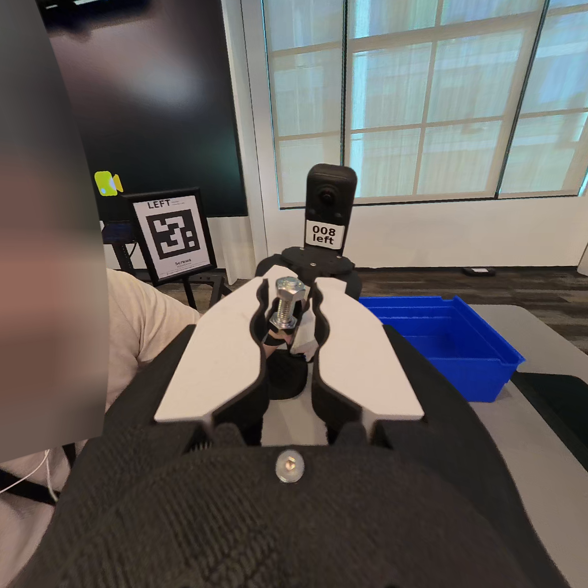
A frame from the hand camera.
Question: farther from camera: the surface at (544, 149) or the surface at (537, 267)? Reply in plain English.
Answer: Ranking the surface at (544, 149) and the surface at (537, 267) by depth, the farther comes out as the surface at (537, 267).

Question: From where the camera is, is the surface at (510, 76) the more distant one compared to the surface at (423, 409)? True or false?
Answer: true

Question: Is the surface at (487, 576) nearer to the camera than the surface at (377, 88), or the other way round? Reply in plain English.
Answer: Between the surface at (377, 88) and the surface at (487, 576), the one more in the foreground is the surface at (487, 576).

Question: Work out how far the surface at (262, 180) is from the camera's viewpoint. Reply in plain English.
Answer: The camera is separated from the surface at (262, 180) by 2.69 meters.

